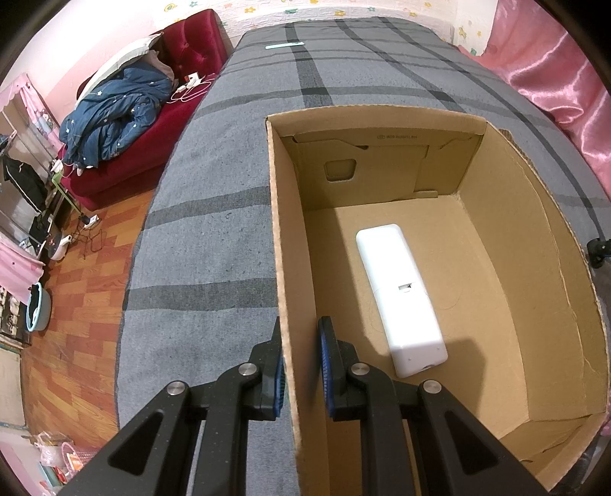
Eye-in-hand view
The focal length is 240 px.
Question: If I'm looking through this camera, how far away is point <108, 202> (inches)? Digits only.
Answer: 46.5

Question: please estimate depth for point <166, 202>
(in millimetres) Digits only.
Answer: 283

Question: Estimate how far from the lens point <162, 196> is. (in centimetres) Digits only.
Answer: 29.2

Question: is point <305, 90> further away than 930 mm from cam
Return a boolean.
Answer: false

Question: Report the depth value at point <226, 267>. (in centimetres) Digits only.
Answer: 22.2

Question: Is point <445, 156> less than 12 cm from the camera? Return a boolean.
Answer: false

